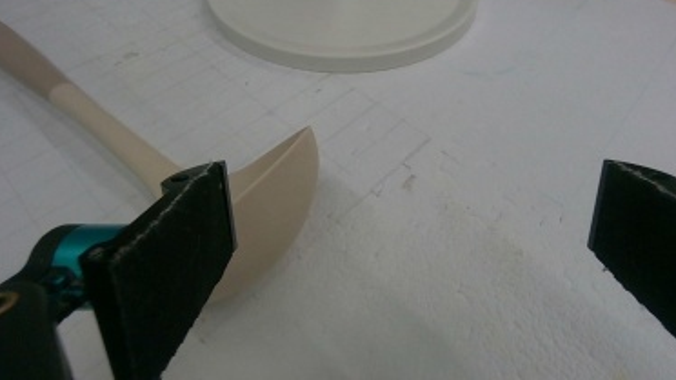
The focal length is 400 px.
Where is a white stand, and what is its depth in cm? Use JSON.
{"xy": [322, 17], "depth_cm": 26.7}
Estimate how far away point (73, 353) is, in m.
0.141
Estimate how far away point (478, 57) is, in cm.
26.1
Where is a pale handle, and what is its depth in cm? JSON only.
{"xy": [8, 50], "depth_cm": 23.2}
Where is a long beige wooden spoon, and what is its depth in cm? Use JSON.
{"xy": [273, 184], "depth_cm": 12.4}
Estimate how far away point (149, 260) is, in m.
0.061
